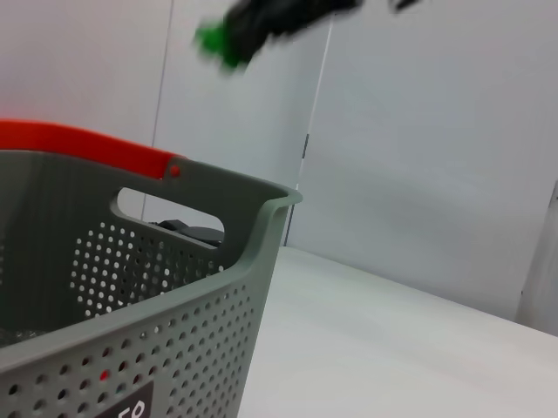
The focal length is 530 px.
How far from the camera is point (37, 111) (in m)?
0.45

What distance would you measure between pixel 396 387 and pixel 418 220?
15.60 inches

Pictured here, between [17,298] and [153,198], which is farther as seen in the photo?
[153,198]

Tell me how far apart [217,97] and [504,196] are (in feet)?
1.53

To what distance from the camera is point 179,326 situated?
25.1 centimetres

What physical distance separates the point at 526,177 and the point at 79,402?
761 millimetres

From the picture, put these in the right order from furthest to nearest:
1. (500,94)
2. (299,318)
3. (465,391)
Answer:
(500,94)
(299,318)
(465,391)

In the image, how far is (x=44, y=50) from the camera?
0.44 m

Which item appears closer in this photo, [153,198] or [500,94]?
[153,198]

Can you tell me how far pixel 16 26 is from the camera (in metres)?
0.41

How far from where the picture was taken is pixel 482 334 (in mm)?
715

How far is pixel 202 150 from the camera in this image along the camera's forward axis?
661mm

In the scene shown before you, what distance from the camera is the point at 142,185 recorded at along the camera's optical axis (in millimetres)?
435

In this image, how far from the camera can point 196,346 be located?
0.27 meters

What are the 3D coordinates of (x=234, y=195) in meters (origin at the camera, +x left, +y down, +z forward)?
(0.028, -0.013, 0.391)

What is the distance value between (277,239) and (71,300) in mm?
229

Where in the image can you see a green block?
(214, 39)

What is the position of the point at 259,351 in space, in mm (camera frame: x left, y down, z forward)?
(14, 141, 538)
